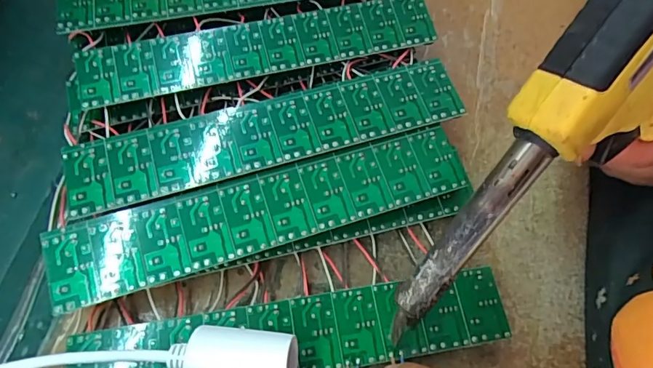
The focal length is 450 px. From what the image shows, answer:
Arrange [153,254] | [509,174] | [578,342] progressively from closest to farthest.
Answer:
[509,174] < [153,254] < [578,342]

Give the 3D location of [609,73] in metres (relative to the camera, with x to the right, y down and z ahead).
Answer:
(0.099, -0.039, 0.159)

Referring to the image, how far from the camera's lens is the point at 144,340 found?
0.208 meters

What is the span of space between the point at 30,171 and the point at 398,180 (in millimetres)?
204

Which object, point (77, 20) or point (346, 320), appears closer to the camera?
point (346, 320)

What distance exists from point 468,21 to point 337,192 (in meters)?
0.174

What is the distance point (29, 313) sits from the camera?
8.88 inches

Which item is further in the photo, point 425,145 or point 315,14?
point 315,14

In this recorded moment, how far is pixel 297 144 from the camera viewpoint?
231 millimetres

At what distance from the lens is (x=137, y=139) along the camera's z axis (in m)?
0.225

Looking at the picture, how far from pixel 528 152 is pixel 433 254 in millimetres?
55

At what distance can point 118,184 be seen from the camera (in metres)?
0.215

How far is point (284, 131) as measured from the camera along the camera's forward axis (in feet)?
0.766

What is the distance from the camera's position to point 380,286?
0.731ft

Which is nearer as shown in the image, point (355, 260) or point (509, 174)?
point (509, 174)

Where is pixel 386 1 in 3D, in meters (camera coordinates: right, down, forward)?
(0.036, -0.110, 0.274)

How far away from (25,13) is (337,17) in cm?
21.0

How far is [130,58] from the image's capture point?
0.249 meters

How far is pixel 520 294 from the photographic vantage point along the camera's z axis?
240 millimetres

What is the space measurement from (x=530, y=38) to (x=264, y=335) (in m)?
0.264

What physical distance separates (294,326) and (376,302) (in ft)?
0.134

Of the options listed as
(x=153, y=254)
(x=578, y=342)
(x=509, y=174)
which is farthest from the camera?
(x=578, y=342)

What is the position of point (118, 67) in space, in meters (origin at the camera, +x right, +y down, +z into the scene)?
(-0.114, -0.064, 0.247)
